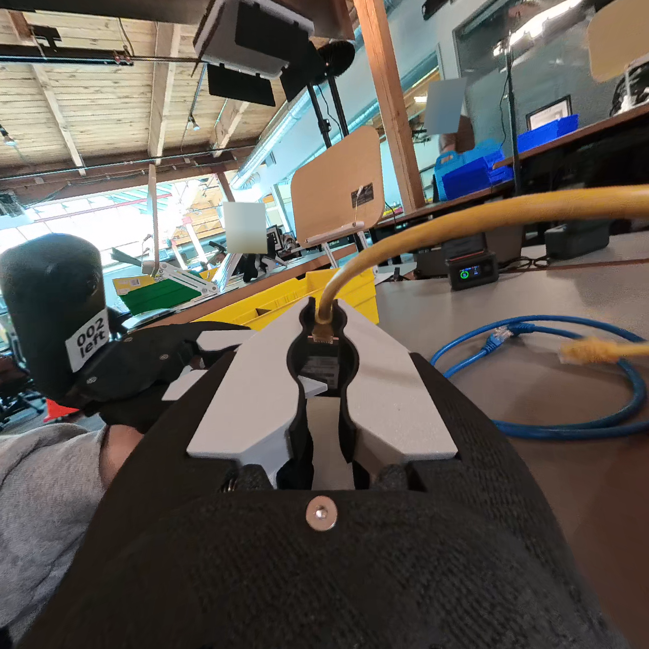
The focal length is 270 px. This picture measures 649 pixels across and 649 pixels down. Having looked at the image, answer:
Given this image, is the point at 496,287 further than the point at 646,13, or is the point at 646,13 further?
the point at 646,13

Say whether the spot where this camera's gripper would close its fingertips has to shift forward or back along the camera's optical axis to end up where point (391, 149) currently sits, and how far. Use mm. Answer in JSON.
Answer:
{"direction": "forward", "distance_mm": 2684}

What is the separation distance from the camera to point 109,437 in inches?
7.65

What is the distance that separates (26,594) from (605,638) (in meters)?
0.303

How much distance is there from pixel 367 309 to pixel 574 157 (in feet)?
5.099

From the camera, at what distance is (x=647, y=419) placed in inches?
6.72

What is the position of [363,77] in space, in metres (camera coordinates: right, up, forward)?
(0.578, 3.627, 4.000)

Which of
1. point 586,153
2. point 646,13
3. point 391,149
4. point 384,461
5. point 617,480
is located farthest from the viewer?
point 391,149

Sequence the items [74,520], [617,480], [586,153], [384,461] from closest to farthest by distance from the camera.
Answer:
[384,461], [617,480], [74,520], [586,153]

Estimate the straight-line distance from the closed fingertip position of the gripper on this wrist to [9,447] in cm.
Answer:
26.1

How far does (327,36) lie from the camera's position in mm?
2396

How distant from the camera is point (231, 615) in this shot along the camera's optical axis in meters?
0.039

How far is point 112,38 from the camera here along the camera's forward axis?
2.895 meters

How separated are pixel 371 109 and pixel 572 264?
5.237 m

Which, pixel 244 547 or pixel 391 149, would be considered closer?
pixel 244 547

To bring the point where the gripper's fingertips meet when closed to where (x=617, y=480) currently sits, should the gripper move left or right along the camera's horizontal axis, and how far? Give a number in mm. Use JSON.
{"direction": "right", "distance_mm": 158}

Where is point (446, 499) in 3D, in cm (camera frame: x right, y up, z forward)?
(2.5, -3.6, 5.5)

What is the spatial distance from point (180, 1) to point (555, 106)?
8.596 feet

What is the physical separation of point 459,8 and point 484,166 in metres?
2.869

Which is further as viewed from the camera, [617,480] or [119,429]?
[119,429]

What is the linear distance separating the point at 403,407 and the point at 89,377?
202 millimetres

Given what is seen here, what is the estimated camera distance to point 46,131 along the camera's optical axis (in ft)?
12.908

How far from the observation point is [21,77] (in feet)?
9.831

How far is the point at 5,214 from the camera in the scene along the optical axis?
4030 mm

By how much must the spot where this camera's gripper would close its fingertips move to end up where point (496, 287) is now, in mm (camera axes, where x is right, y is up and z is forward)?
(283, 47, 294)

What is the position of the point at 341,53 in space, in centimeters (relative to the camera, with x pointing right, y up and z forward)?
(11.4, 185.0, 185.9)

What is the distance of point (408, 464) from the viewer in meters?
0.062
